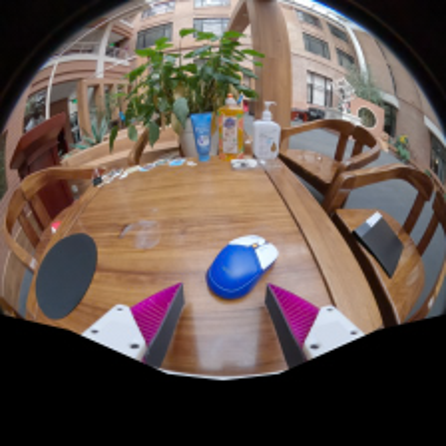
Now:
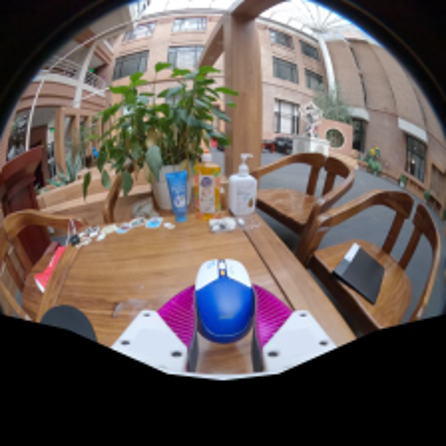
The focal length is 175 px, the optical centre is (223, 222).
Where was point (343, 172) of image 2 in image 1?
[370, 142]
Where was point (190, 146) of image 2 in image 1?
[218, 100]
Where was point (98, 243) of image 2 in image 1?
[120, 181]
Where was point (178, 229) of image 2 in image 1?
[200, 167]
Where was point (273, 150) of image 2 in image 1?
[306, 119]
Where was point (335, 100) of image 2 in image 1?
[367, 82]
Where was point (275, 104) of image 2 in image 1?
[308, 76]
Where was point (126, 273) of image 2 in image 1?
[142, 200]
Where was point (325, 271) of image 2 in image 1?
[345, 230]
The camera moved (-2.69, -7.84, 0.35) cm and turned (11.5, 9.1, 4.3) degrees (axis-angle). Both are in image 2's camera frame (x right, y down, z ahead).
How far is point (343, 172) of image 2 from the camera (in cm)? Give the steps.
In image 1: (370, 142)
Lens distortion: too large to triangulate
Depth by eye ~ 99.2 cm
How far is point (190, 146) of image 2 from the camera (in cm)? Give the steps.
In image 1: (218, 100)
Lens distortion: too large to triangulate
Depth by eye ~ 85.3 cm
